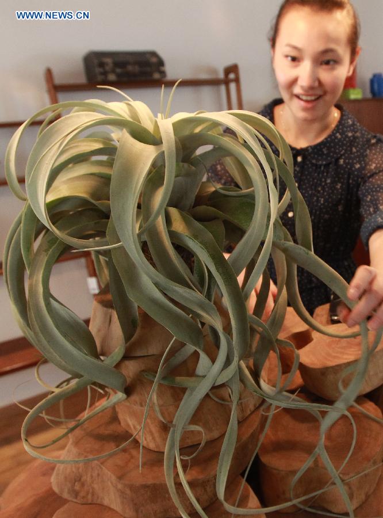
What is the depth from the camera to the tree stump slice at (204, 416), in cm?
43.1
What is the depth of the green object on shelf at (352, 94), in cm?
249.0
